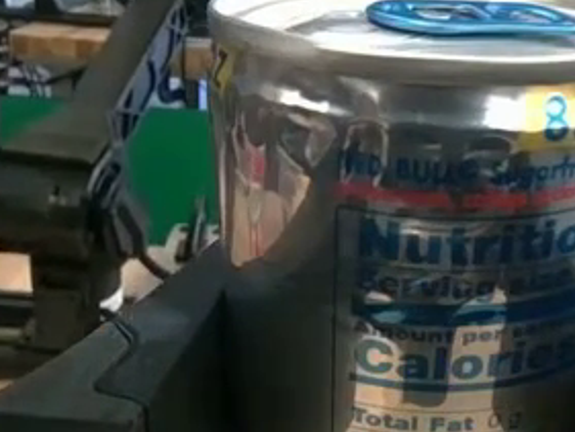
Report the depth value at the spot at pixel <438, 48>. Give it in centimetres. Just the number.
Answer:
6.3
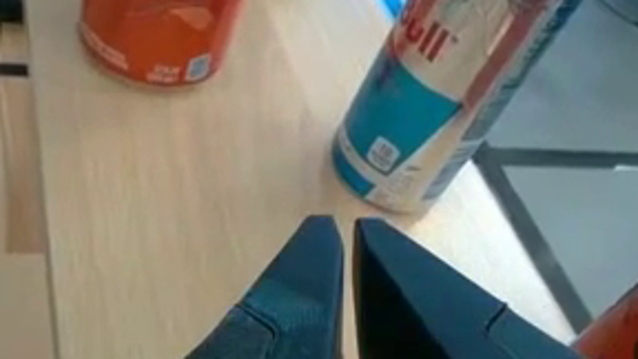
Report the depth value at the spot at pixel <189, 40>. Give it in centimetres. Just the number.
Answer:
27.7
